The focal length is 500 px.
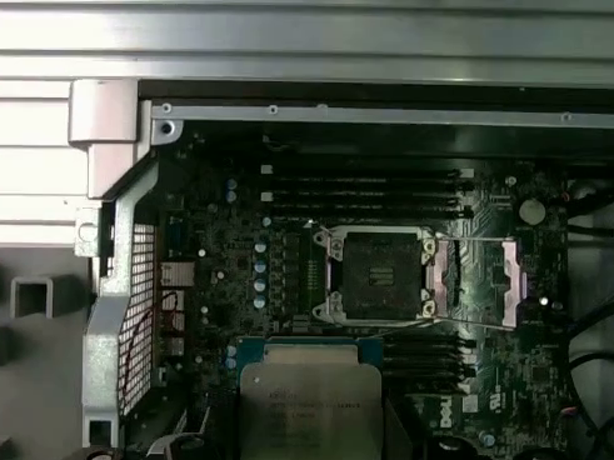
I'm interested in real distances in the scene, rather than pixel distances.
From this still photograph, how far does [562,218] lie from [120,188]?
0.32 m

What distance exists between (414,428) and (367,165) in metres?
0.27

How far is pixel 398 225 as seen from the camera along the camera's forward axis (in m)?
0.38

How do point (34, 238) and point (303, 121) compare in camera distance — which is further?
point (34, 238)

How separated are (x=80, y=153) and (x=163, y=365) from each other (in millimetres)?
184

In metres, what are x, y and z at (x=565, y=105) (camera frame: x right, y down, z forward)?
(0.121, -0.058, 0.235)

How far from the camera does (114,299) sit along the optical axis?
0.774ft

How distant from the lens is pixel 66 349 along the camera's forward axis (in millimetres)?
383

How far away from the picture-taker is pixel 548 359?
15.24 inches

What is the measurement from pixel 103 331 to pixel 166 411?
128 mm

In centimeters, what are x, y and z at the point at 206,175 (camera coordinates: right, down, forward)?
(-7.6, -4.2, 37.5)

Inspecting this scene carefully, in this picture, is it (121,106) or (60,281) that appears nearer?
(121,106)

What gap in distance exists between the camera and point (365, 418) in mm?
151

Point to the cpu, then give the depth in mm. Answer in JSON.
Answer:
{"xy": [310, 414], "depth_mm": 150}

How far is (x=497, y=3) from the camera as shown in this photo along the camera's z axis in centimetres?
41.2

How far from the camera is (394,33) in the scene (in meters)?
0.41

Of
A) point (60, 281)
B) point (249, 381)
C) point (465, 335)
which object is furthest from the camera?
point (465, 335)

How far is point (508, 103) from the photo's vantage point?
0.23m
